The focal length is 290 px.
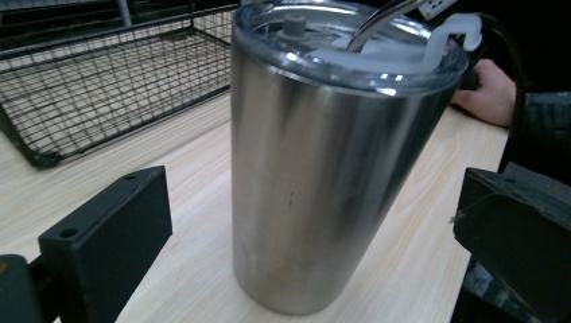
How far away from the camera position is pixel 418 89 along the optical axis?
3.48 inches

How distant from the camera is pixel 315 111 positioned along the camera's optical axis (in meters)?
0.093

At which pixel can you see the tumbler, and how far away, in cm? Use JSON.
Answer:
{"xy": [330, 154], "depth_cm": 10.3}

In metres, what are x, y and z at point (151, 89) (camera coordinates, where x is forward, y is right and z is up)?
(0.389, -0.179, 0.097)

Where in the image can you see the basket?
(101,81)

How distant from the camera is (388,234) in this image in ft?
0.818

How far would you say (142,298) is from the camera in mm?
193

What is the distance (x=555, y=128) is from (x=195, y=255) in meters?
0.425

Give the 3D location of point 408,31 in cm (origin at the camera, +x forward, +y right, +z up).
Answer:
(13.1, 5.6, 5.9)

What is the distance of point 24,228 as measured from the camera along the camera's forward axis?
22.1 centimetres

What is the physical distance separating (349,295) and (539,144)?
1.118 feet

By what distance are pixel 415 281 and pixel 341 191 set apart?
151 mm

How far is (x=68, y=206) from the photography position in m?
0.239

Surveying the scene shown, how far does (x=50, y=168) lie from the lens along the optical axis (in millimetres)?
267

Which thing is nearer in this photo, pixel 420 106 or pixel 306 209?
pixel 420 106

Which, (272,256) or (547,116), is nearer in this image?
(272,256)

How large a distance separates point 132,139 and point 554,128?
1.596 ft

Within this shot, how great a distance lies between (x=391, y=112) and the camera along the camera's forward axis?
91 mm
